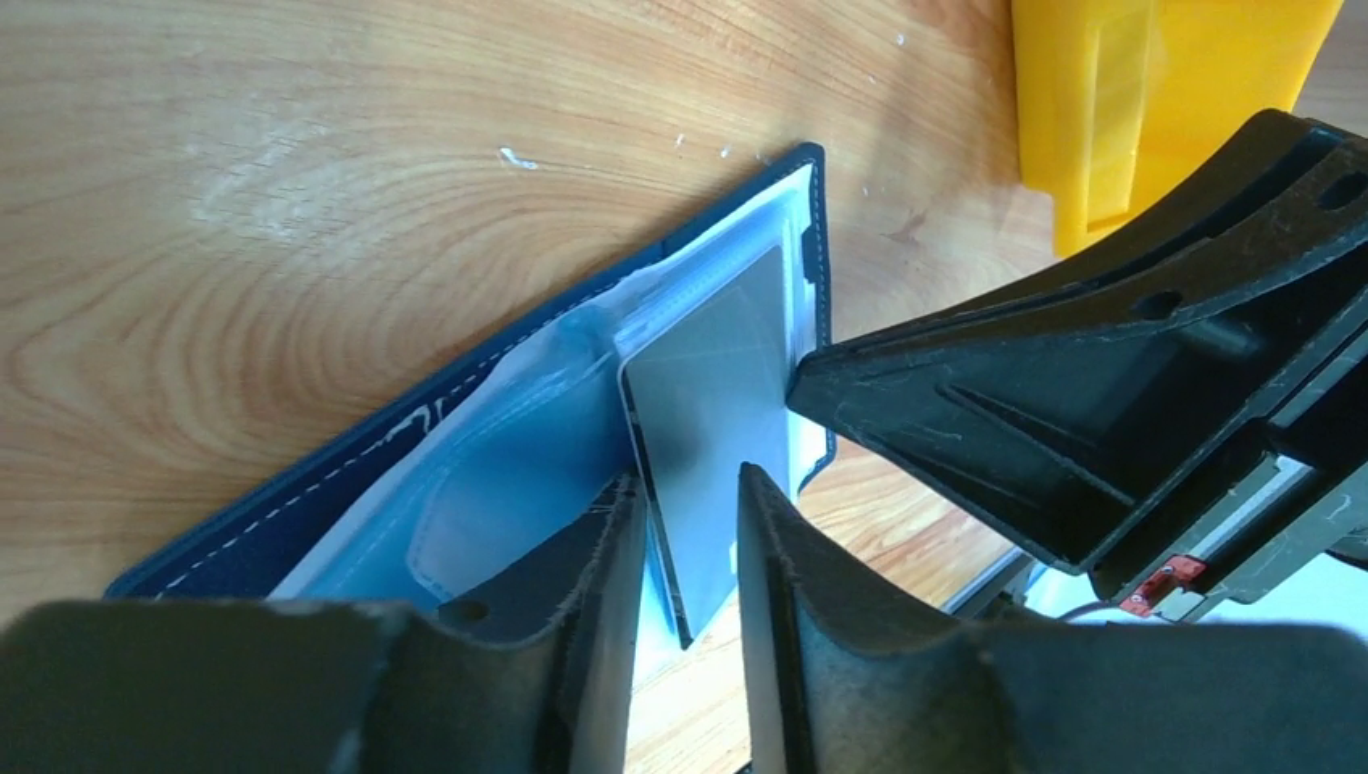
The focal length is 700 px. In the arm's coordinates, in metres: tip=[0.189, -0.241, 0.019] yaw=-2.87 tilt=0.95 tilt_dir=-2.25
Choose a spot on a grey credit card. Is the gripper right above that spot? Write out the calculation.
Grey credit card: pixel (705, 379)
Going straight down, the gripper lands at: (680, 471)
Offset right in the picture ≈ 0.008 m
Offset up in the picture ≈ 0.018 m
Picture right, in the arm's axes = (cos(yaw), sin(yaw)) = (cos(-2.87), sin(-2.87)) = (-0.963, -0.268)
Picture up, in the arm's axes = (-sin(yaw), cos(yaw)) = (0.268, -0.963)
Move = offset right × picture right + offset up × picture up = 0.008 × (-0.963, -0.268) + 0.018 × (0.268, -0.963) = (-0.003, -0.019) m
New position = tip + move = (0.189, -0.241) + (-0.003, -0.019) = (0.186, -0.260) m
Distance to move = √((-0.003)² + (-0.019)²) = 0.019 m
Lined up (within 0.02 m)? 0.019 < 0.02, so yes
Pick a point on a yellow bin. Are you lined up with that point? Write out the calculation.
Yellow bin: pixel (1094, 57)
Going straight down, the gripper lands at: (680, 471)
Offset right in the picture ≈ 0.148 m
Offset up in the picture ≈ 0.088 m
Picture right, in the arm's axes = (cos(yaw), sin(yaw)) = (cos(-2.87), sin(-2.87)) = (-0.963, -0.268)
Picture up, in the arm's axes = (-sin(yaw), cos(yaw)) = (0.268, -0.963)
Move = offset right × picture right + offset up × picture up = 0.148 × (-0.963, -0.268) + 0.088 × (0.268, -0.963) = (-0.119, -0.124) m
New position = tip + move = (0.189, -0.241) + (-0.119, -0.124) = (0.070, -0.365) m
Distance to move = √((-0.119)² + (-0.124)²) = 0.172 m
Lined up (within 0.02 m)? 0.172 ≥ 0.02, so no
